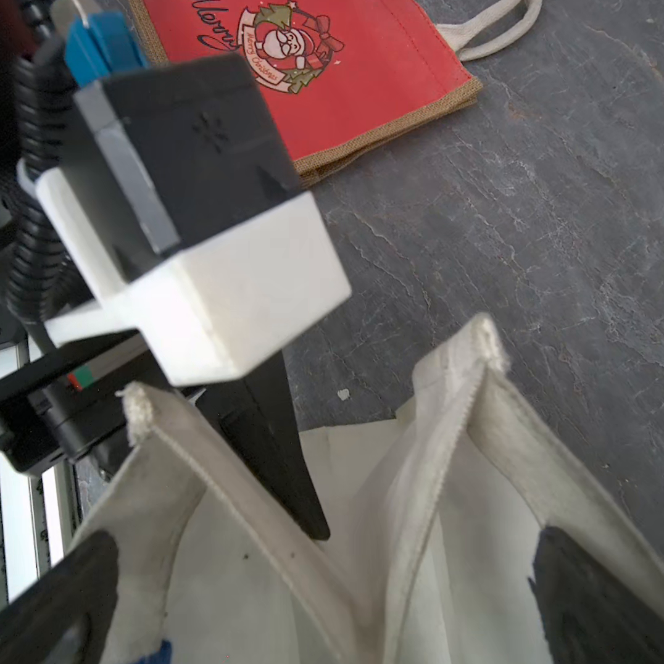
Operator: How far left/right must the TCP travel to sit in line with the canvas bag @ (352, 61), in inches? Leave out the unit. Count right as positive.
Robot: 1.1
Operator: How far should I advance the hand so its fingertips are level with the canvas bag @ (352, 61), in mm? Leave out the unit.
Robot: 381
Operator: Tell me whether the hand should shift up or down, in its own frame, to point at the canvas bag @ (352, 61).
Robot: up
